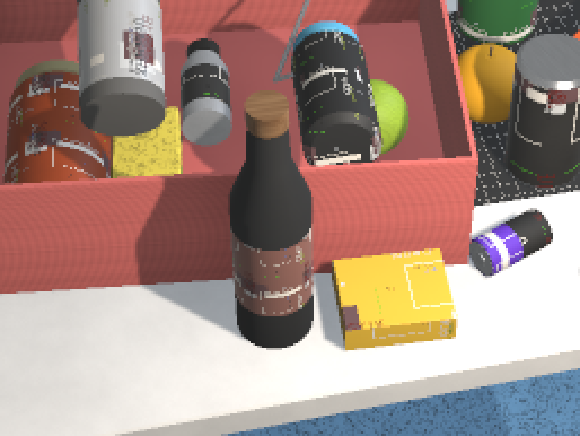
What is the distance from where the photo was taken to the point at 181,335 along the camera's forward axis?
123.8cm

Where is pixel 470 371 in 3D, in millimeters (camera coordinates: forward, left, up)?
(1215, -138, -118)

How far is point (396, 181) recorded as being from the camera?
1203 millimetres

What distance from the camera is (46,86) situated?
1302mm

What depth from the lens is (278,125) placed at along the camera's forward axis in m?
1.073

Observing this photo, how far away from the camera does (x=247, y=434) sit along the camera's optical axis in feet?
6.997

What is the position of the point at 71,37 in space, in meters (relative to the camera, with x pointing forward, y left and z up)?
(1.464, 0.201, 0.166)

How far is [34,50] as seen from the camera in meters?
1.457

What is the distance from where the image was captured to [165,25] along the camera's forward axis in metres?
1.461

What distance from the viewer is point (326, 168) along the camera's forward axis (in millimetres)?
1189

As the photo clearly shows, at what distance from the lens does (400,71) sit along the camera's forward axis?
143.1 cm
